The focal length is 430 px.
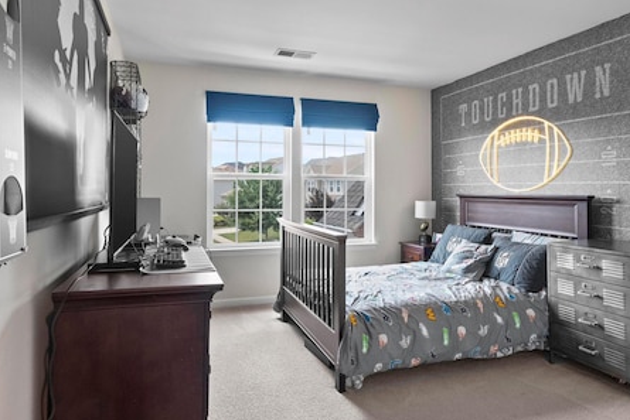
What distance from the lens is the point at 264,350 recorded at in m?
3.27

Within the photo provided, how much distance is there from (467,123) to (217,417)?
3826 millimetres

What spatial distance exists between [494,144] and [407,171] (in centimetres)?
116

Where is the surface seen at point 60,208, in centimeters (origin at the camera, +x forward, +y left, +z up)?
(149, 88, 0)

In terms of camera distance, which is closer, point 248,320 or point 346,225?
point 248,320

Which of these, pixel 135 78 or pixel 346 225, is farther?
pixel 346 225

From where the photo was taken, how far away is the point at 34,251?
1390 mm

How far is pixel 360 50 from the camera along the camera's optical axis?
151 inches

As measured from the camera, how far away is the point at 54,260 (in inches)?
63.9

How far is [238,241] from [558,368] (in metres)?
3.10

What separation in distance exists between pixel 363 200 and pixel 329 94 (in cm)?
129

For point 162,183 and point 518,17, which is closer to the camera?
point 518,17

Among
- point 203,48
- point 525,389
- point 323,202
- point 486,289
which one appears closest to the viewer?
point 525,389

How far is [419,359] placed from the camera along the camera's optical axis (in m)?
2.73

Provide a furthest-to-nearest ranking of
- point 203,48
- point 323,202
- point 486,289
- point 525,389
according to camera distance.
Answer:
1. point 323,202
2. point 203,48
3. point 486,289
4. point 525,389

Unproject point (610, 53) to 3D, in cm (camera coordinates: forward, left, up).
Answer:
(319, -220, 117)

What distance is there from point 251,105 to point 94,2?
222 cm

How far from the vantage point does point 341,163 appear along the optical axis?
16.4 feet

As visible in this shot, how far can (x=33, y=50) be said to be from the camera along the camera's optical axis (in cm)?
120

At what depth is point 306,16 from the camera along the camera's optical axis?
10.2 ft

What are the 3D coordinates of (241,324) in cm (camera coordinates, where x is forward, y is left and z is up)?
(388, 66, -103)

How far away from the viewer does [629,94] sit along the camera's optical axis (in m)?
3.08

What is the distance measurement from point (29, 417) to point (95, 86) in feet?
5.21
